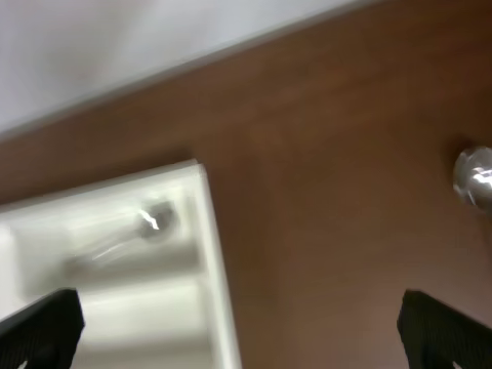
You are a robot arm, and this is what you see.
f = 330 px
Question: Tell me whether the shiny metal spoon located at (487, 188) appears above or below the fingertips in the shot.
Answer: In the shot, the shiny metal spoon located at (487, 188) is above the fingertips.

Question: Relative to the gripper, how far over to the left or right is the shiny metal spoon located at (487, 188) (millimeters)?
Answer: That's 244 mm right.

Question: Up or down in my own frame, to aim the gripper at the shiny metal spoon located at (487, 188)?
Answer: Move down.

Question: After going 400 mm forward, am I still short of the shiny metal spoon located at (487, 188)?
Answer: No.

